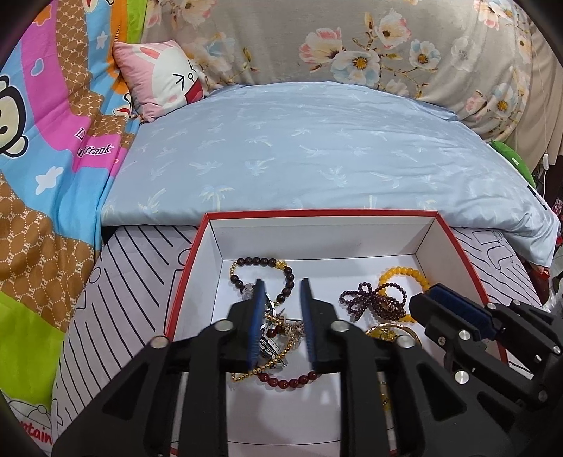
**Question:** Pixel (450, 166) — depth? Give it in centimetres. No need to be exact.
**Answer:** In camera coordinates, pixel (450, 166) has a depth of 34 cm.

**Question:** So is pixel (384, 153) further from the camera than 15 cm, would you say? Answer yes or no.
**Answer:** yes

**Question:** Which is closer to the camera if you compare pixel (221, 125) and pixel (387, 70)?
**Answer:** Of pixel (221, 125) and pixel (387, 70), the one in front from the camera's view is pixel (221, 125).

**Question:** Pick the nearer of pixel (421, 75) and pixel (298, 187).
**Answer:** Measured from the camera, the closer of pixel (421, 75) and pixel (298, 187) is pixel (298, 187).

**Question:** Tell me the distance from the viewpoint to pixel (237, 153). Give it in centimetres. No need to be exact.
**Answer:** Seen from the camera, pixel (237, 153) lies at a depth of 32 cm.

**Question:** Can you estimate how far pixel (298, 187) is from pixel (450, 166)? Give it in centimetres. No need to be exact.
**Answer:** Straight-line distance, pixel (450, 166) to pixel (298, 187): 35 cm.

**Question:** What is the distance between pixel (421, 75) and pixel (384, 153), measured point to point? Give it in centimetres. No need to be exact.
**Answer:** Pixel (384, 153) lies at a distance from pixel (421, 75) of about 80 cm.

